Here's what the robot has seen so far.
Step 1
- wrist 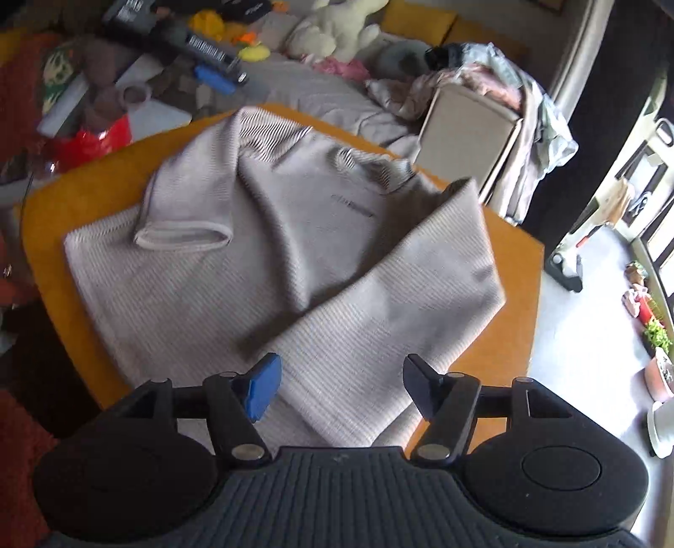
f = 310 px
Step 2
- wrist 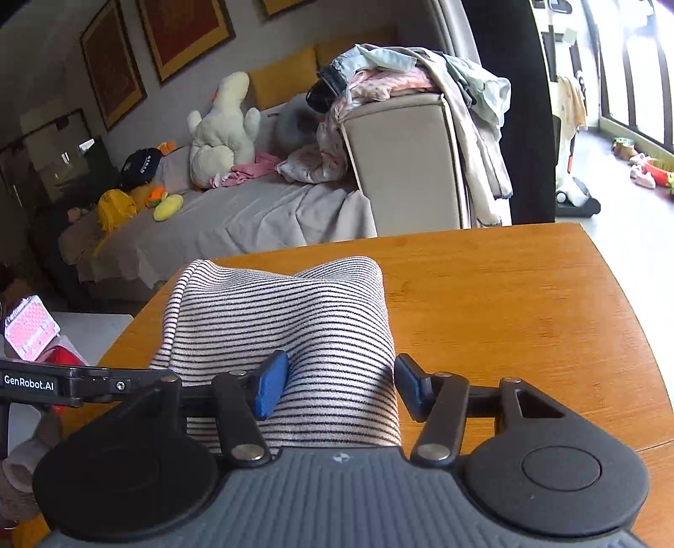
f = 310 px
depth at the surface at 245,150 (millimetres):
1289
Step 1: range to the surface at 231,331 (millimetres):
214
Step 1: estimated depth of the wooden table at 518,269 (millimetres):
380
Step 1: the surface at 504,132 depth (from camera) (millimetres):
659
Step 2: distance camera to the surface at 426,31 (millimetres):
818
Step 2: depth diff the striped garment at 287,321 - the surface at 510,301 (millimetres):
-72
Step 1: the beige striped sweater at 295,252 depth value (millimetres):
270
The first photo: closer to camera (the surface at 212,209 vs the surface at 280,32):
surface at 212,209
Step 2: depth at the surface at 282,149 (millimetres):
1267
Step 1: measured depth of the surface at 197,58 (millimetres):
197
